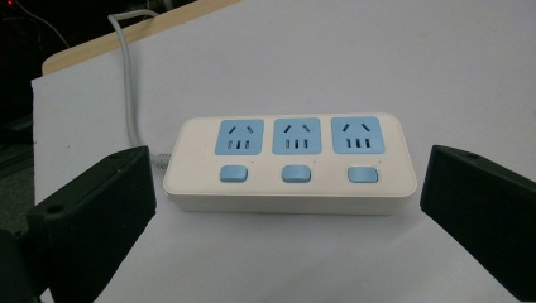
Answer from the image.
Q1. The power strip near (304, 163), length end to end? Reply in plain English.
A1. The real-world length of the power strip near (304, 163) comes to approximately 16.4 centimeters.

Q2. From this photo, how wide is the power strip near (304, 163)? Reply in plain English.
A2. A grasp on the power strip near (304, 163) requires a jaw opening of about 7.1 centimeters.

Q3. Say the depth of the power strip near (304, 163). Reply in plain English.
A3. From the lens, the power strip near (304, 163) is about 18.3 centimeters away.

